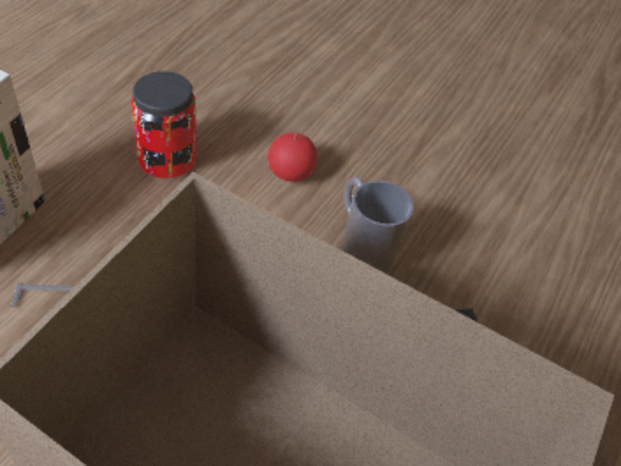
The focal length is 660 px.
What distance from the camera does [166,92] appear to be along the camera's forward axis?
0.806 metres

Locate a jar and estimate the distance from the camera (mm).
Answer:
(164, 123), 802 mm

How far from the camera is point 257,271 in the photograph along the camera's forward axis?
0.643 meters

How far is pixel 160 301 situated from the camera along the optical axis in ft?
2.170

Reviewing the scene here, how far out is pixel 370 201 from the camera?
2.681 ft

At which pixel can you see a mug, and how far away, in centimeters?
[372,234], 76.6 centimeters

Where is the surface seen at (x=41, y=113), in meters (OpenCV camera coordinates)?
(-0.396, -0.176, 0.936)

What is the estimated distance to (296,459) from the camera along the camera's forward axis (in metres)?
0.668

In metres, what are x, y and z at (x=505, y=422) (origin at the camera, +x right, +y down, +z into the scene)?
(0.165, 0.162, 0.594)

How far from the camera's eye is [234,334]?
0.746 m

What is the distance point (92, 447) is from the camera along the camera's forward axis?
64.7cm

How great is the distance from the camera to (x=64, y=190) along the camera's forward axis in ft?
2.787
